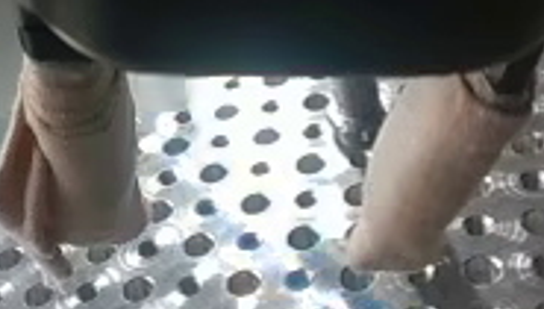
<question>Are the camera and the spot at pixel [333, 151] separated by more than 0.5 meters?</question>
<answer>nope</answer>
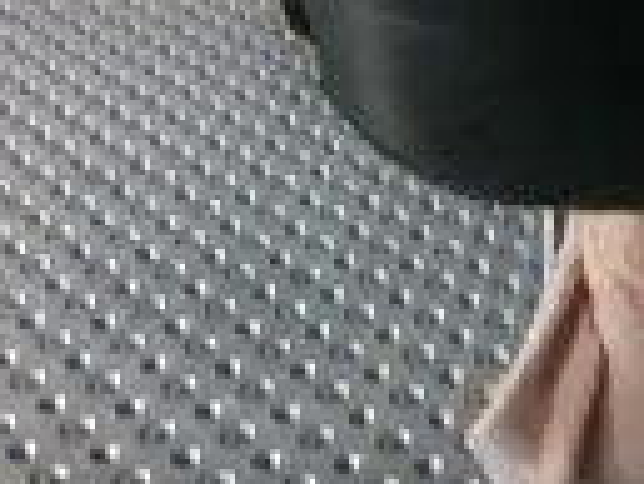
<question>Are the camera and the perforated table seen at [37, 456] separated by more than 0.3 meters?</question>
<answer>yep</answer>
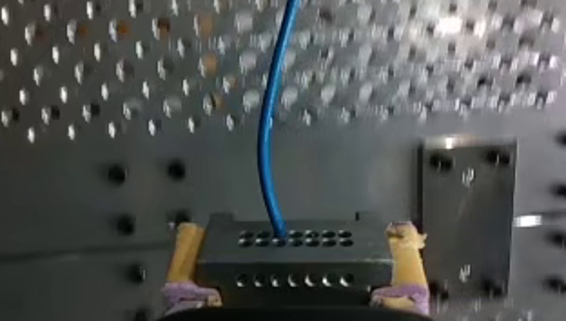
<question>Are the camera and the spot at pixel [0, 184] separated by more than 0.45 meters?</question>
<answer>nope</answer>
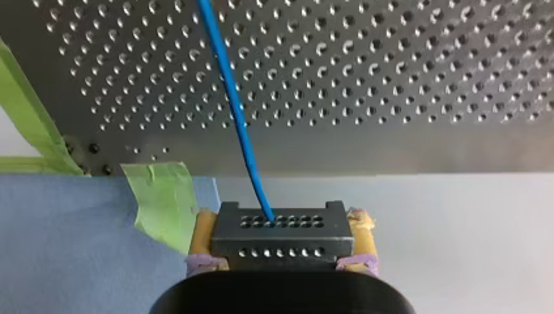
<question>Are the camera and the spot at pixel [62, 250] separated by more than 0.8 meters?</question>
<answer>nope</answer>
